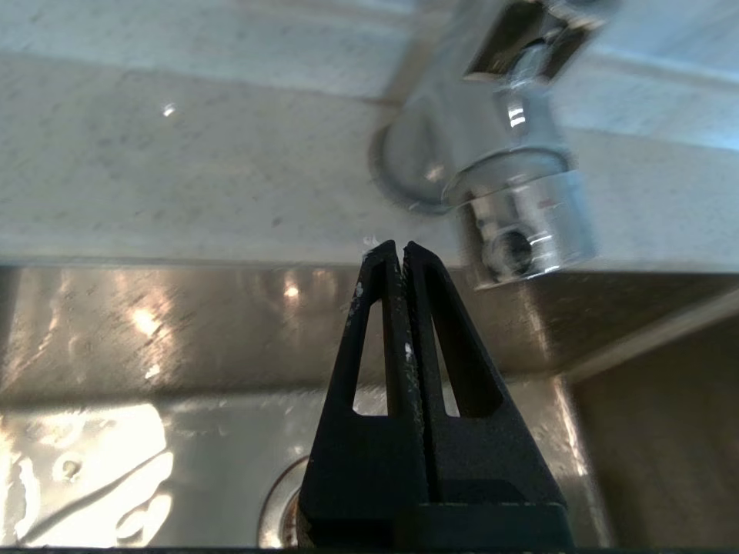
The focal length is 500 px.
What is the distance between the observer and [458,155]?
19.0 cm

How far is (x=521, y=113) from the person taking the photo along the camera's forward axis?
0.606 feet

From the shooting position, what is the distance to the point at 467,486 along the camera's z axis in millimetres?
73

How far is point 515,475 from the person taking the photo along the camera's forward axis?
0.075 metres

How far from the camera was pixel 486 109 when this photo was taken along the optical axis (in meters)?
0.187

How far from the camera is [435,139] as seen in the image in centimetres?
20.9

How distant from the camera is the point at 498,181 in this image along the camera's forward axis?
0.580ft

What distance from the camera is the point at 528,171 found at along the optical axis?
0.575 feet
